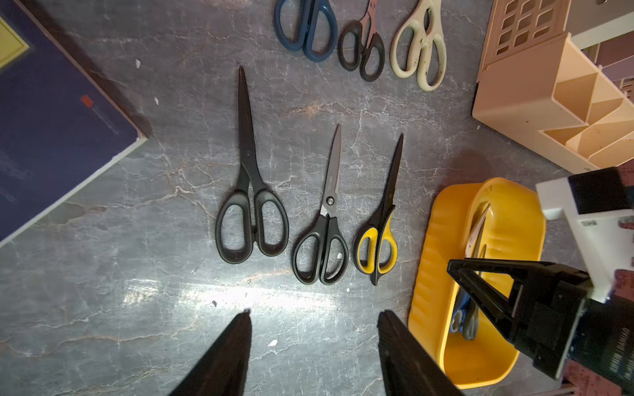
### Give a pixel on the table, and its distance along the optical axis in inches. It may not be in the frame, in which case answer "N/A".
(102, 308), 7.4 inches

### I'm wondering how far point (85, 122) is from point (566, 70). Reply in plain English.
The distance is about 20.2 inches.

